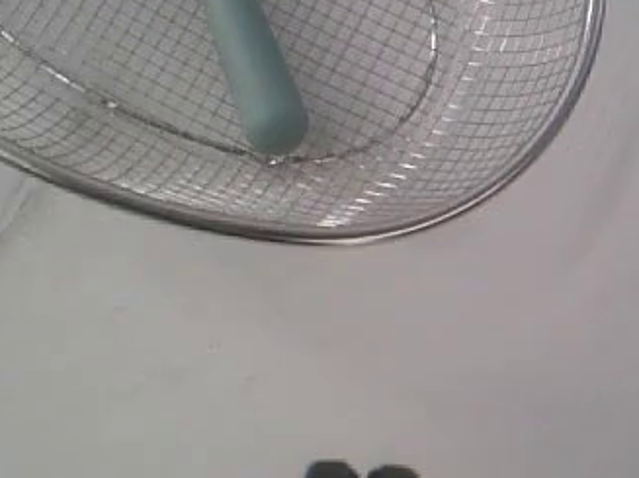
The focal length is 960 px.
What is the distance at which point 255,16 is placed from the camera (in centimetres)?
37.0

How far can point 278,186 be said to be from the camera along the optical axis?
36.8cm

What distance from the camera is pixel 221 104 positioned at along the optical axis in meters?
0.378

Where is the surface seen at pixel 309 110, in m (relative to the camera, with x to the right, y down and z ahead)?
(-0.004, -0.050, 0.378)

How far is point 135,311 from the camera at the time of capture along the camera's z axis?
14.11 inches

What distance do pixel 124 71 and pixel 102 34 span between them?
1.7 cm

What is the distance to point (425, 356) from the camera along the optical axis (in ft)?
1.187

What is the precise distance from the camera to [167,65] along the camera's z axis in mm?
379

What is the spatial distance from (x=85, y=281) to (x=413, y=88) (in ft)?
0.480

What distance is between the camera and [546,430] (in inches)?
14.09

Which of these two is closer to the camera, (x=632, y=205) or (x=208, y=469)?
(x=208, y=469)

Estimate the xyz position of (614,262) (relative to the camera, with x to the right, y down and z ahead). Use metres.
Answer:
(0.116, 0.009, 0.375)

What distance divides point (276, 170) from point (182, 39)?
64 millimetres

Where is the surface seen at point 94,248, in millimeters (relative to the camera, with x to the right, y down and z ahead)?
(-83, 4, 362)

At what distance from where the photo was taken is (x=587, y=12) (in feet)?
1.070

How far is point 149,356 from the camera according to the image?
35.5 cm

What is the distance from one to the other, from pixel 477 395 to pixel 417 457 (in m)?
0.033

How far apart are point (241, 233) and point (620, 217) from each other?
162 mm

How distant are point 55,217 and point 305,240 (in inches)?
4.29
